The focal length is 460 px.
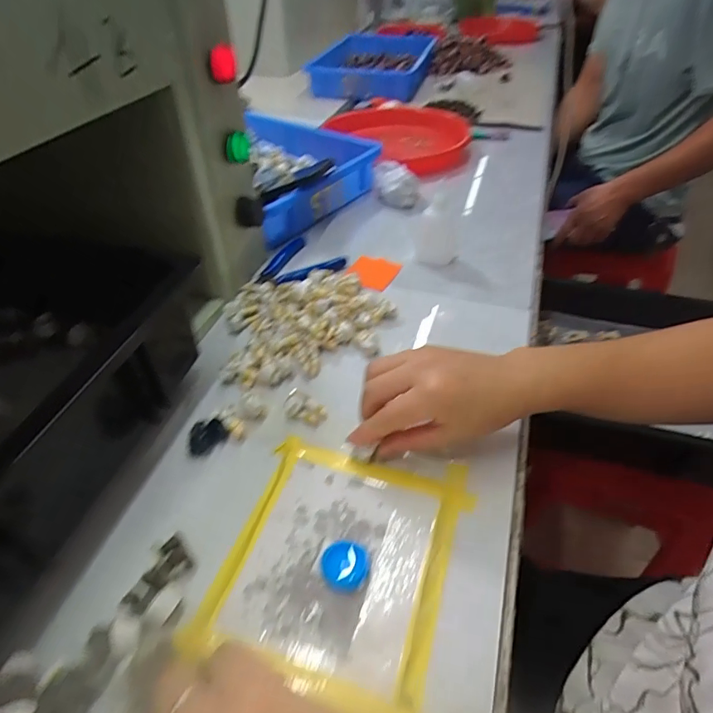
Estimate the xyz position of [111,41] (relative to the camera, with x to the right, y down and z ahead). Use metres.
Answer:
(-0.154, -0.198, 0.290)

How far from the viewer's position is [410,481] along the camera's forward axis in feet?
1.09

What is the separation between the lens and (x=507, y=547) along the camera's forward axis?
305 mm

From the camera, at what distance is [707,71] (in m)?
0.79

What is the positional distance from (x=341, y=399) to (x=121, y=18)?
1.000 feet

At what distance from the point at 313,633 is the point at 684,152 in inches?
39.51

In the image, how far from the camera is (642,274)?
1.23m

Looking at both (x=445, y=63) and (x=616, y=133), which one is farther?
(x=445, y=63)

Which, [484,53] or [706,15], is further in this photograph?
[484,53]

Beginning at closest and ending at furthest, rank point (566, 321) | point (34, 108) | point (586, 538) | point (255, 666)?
point (255, 666)
point (34, 108)
point (566, 321)
point (586, 538)

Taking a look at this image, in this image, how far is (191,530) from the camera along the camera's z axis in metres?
0.31

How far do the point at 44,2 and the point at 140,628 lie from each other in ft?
1.13

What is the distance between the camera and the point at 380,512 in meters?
0.32

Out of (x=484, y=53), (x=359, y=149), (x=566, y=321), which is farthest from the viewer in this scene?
(x=484, y=53)

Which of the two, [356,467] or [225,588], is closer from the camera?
[225,588]

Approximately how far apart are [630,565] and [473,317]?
38.48 inches

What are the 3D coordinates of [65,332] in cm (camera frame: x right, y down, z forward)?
(-26.9, -2.2, 42.6)

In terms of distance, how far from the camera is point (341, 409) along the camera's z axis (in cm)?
38.6

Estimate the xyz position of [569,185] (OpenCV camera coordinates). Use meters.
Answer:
(0.485, -0.389, 1.050)

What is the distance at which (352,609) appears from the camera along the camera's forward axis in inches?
10.73

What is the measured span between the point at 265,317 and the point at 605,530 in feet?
3.50

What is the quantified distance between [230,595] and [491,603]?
15.8cm

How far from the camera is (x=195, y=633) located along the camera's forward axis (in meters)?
0.26
